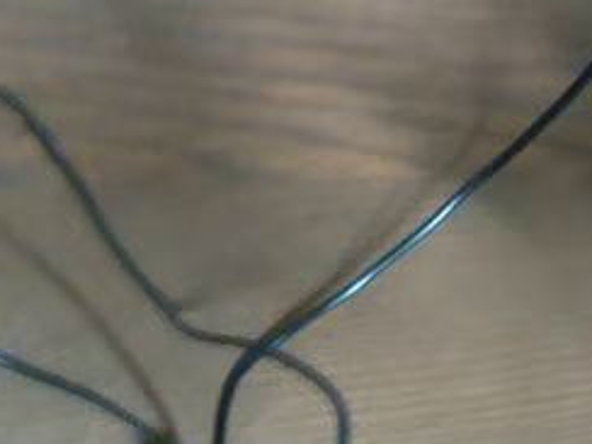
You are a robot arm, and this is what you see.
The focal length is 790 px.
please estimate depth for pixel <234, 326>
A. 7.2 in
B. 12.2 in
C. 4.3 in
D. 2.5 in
B.

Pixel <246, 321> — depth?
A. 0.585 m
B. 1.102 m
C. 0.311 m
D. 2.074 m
C.

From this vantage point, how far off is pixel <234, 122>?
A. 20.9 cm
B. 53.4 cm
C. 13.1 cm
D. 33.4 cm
D.

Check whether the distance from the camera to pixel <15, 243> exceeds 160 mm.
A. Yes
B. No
A.

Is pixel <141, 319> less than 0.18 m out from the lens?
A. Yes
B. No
B.

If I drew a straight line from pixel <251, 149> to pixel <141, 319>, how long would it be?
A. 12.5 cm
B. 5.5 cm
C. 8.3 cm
C.

